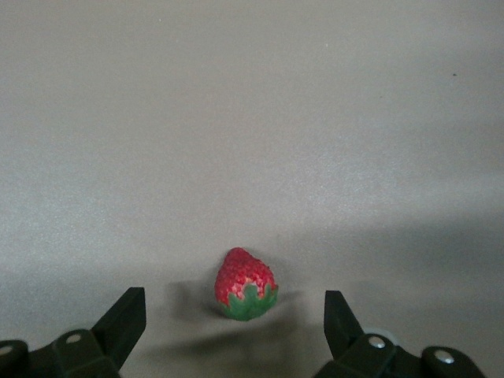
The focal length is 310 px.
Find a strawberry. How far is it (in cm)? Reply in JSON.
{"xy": [246, 287], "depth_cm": 14.4}
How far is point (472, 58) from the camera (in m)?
0.201
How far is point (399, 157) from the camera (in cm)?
18.7
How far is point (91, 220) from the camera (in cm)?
16.9
